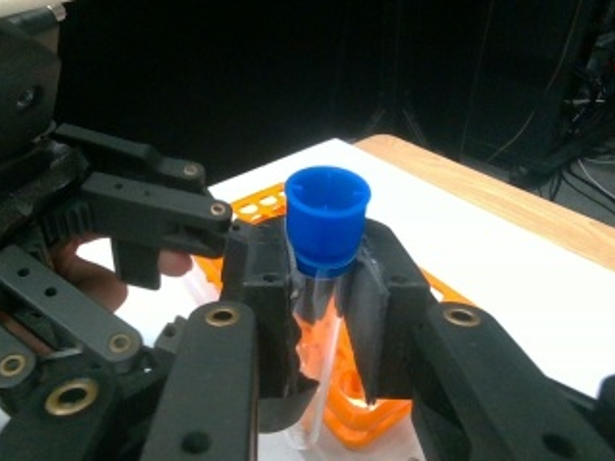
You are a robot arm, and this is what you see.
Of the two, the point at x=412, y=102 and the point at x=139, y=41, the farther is the point at x=412, y=102.
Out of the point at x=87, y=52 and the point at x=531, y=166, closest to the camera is the point at x=87, y=52.
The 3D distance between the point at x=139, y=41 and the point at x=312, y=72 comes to 59 cm.
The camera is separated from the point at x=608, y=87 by 171 cm.
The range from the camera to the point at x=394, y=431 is 27 cm.
